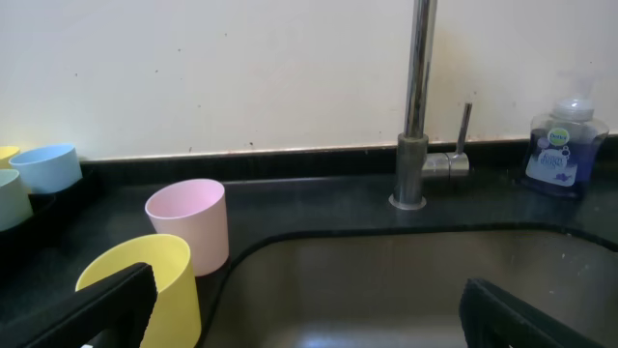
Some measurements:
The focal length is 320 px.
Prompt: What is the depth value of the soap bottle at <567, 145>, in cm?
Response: Approximately 35.7 cm.

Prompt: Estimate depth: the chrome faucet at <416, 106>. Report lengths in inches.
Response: That's 14.3 in.

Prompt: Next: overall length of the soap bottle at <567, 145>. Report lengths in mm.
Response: About 119 mm.

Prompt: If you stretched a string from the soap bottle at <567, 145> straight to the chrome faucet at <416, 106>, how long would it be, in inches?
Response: That's roughly 7.0 in.

